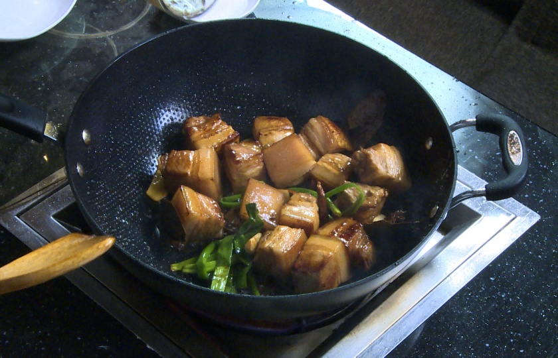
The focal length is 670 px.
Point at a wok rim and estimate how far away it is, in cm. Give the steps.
Pixel: (250, 297)
Edges: (64, 156), (447, 209)
Span in pixels = √((447 - 64)² + (209 - 156)²) = 387 px
True span ≈ 27.5 cm
Distance = focal length · true span / span in pixels = 670 · 27.5 / 387 = 47.6 cm
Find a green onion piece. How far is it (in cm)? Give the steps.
Pixel: (222, 264)
Edges: (217, 290), (228, 235)
Span in pixels = √((228 - 217)² + (290 - 235)²) = 56 px
True span ≈ 4.7 cm
Distance = focal length · true span / span in pixels = 670 · 4.7 / 56 = 56.2 cm
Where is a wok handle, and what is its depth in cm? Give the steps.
Pixel: (508, 156)
Edges: (499, 115), (500, 199)
Span in pixels = √((500 - 499)² + (199 - 115)²) = 84 px
True span ≈ 6.8 cm
Distance = focal length · true span / span in pixels = 670 · 6.8 / 84 = 54.2 cm
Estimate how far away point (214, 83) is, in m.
0.677
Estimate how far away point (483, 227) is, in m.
0.605
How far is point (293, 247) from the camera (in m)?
0.537
